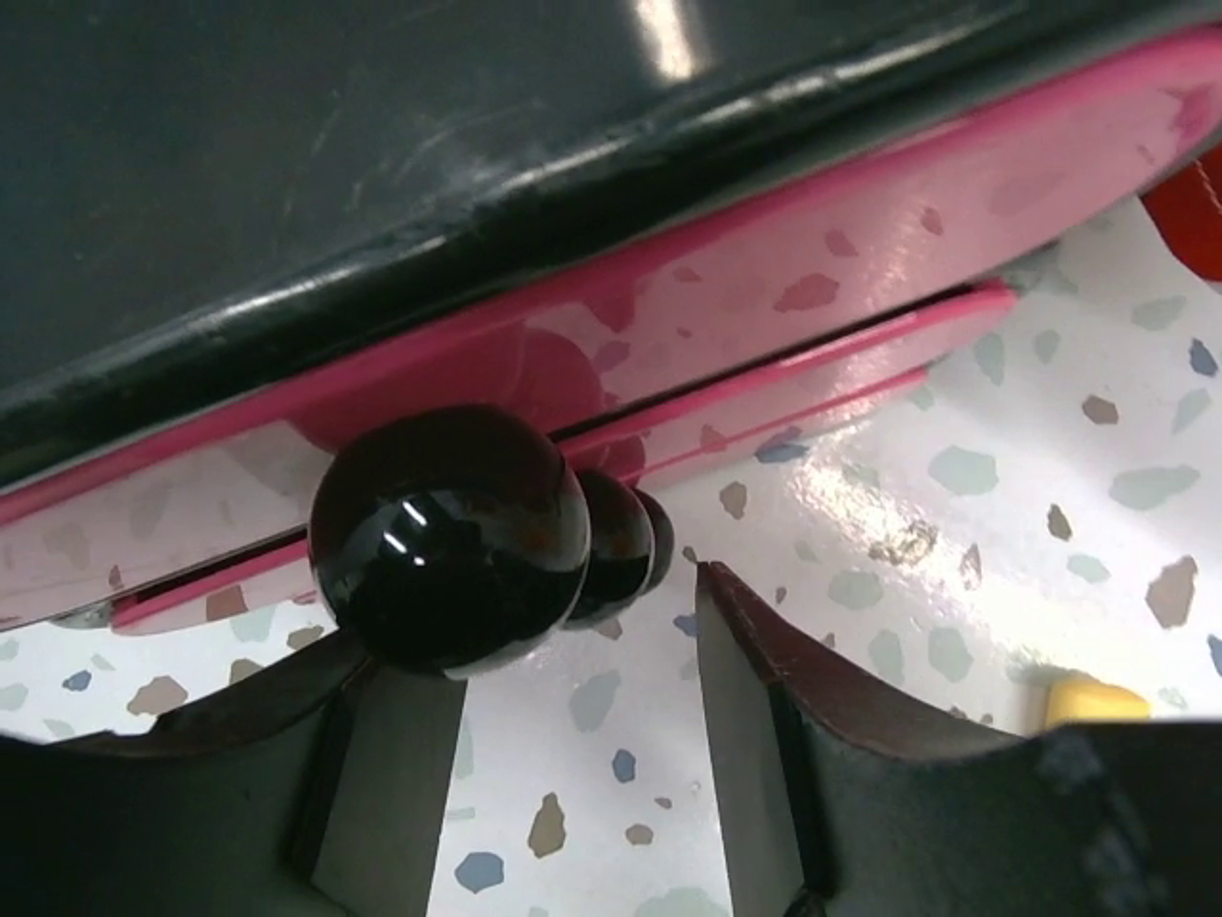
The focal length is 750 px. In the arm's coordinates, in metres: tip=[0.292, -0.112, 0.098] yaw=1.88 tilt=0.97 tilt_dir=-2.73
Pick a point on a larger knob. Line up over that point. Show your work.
Larger knob: at (447, 520)
Spot straight below the gripper: (582, 587)
Offset right in the picture ≈ 0.001 m
Offset up in the picture ≈ 0.009 m
Picture right, in the arm's axes = (cos(yaw), sin(yaw)) = (cos(1.88), sin(1.88)) = (-0.304, 0.953)
Picture up, in the arm's axes = (-sin(yaw), cos(yaw)) = (-0.953, -0.304)
Move = offset right × picture right + offset up × picture up = 0.001 × (-0.304, 0.953) + 0.009 × (-0.953, -0.304) = (-0.009, -0.002) m
Goal = tip + move = (0.292, -0.112) + (-0.009, -0.002) = (0.283, -0.114) m
Distance to move = √((-0.009)² + (-0.002)²) = 0.009 m
Lined up before the move (within 0.02 m)? 0.009 < 0.02, so yes
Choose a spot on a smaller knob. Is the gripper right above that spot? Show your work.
Smaller knob: at (621, 533)
Spot straight below the gripper: (582, 587)
Offset right in the picture ≈ 0.009 m
Offset up in the picture ≈ 0.010 m
Picture right, in the arm's axes = (cos(yaw), sin(yaw)) = (cos(1.88), sin(1.88)) = (-0.304, 0.953)
Picture up, in the arm's axes = (-sin(yaw), cos(yaw)) = (-0.953, -0.304)
Move = offset right × picture right + offset up × picture up = 0.009 × (-0.304, 0.953) + 0.010 × (-0.953, -0.304) = (-0.012, 0.006) m
Goal = tip + move = (0.292, -0.112) + (-0.012, 0.006) = (0.280, -0.106) m
Distance to move = √((-0.012)² + 0.006²) = 0.013 m
Lined up (within 0.02 m)? 0.013 < 0.02, so yes
